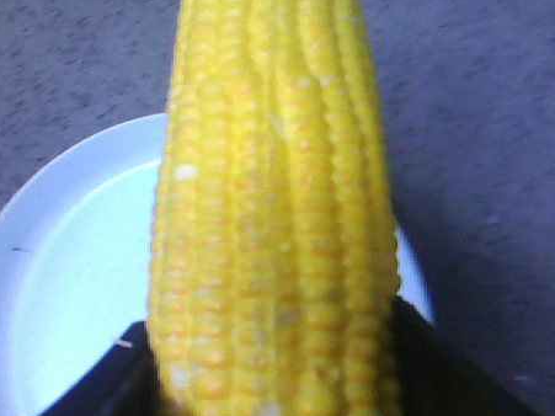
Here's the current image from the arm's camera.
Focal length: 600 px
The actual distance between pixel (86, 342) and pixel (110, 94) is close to 4.6 inches.
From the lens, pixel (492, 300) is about 9.2 inches away.
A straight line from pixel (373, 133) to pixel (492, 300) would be 5.8 inches long.
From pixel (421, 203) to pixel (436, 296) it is 1.5 inches.
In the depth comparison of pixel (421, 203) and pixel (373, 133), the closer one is pixel (373, 133).
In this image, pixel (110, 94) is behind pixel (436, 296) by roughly 2.1 inches.
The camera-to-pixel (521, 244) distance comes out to 9.4 inches.
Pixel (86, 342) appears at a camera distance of 9.8 inches.
